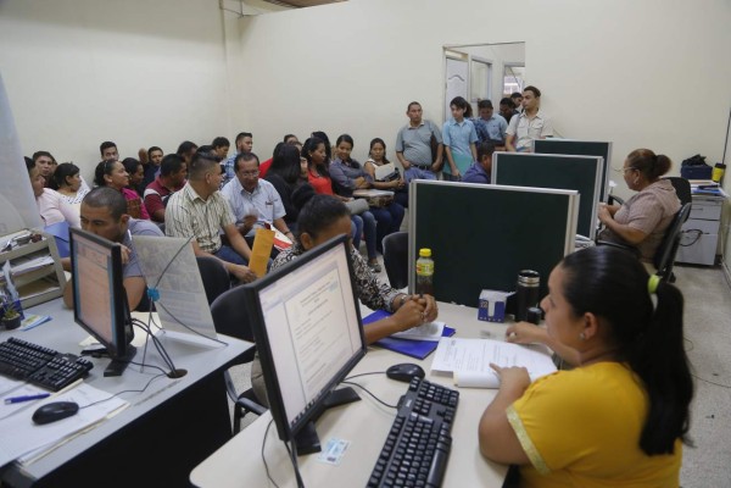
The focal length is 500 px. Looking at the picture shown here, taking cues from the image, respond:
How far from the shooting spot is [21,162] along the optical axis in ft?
8.75

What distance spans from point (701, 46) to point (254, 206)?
435cm

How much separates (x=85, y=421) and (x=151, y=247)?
0.54 meters

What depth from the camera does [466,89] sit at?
247 inches

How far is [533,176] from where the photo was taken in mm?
3176

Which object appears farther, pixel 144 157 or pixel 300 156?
pixel 144 157

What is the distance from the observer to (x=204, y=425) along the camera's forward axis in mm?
1857

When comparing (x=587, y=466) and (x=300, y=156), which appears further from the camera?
(x=300, y=156)

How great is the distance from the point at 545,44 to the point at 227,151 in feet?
12.7

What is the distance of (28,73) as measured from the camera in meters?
4.73

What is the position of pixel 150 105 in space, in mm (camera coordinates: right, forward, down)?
(-2522, 5863, -1622)

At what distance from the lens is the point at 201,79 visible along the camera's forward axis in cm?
654

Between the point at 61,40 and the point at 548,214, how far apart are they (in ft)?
17.1

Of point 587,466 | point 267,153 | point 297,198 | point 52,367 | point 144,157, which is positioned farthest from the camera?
point 267,153

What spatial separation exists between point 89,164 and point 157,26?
1867 millimetres

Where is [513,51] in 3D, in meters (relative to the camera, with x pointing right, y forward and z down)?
(1.67, 5.63, -2.16)

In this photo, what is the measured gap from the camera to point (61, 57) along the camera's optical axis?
16.3 ft

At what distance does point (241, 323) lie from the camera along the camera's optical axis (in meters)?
1.95

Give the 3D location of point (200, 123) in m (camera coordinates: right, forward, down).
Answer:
(-2.17, 6.56, -1.58)

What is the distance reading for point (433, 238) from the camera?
6.60ft

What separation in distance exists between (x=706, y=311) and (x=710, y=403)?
138cm

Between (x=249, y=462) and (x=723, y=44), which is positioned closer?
(x=249, y=462)

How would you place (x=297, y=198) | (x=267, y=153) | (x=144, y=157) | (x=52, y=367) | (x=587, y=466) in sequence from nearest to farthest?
(x=587, y=466), (x=52, y=367), (x=297, y=198), (x=144, y=157), (x=267, y=153)
